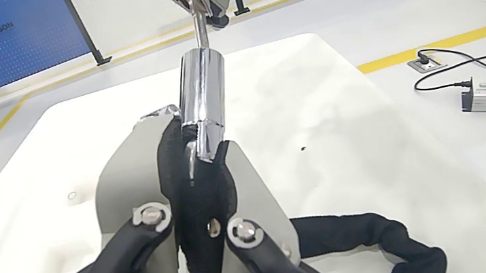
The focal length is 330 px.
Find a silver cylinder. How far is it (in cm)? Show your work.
Pixel: (200, 64)
Opposite edges: (180, 104), (223, 104)
Size in the image = 223 − 180 = 43 px
Actual size ≈ 1.7 cm
Depth = focal length × actual size / size in the image = 330 × 1.7 / 43 = 13.0 cm
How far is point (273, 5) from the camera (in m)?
2.805
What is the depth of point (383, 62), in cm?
155.9
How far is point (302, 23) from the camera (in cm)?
228.8
